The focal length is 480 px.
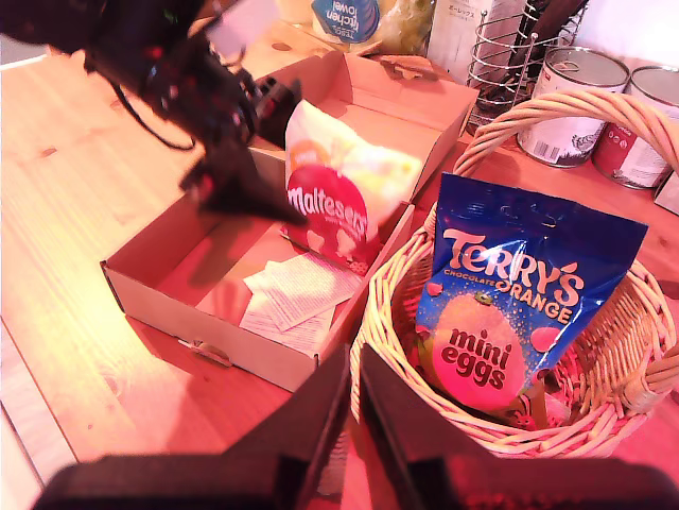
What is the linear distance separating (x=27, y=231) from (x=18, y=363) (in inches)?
6.48

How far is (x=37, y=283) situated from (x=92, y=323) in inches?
3.08

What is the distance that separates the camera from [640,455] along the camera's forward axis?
0.368 meters

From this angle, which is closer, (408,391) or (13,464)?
(408,391)

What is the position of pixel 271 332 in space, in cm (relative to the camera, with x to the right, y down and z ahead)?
(-6.7, 6.5, 42.4)

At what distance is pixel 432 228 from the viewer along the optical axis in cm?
35.5

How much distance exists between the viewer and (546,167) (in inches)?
24.73

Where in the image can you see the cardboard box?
[203, 309]

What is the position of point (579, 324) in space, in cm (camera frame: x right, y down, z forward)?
(13.8, 3.9, 28.5)

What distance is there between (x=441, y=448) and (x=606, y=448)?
0.774 feet

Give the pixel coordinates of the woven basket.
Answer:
(386, 320)

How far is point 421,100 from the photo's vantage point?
628 mm

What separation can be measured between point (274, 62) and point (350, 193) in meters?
0.465

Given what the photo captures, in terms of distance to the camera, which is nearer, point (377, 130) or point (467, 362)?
point (467, 362)

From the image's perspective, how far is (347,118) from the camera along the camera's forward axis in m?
0.641

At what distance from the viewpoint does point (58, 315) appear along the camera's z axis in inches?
16.80

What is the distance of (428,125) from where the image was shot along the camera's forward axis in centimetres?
63.7

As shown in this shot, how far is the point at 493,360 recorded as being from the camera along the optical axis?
0.301 m

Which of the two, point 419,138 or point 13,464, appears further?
point 419,138
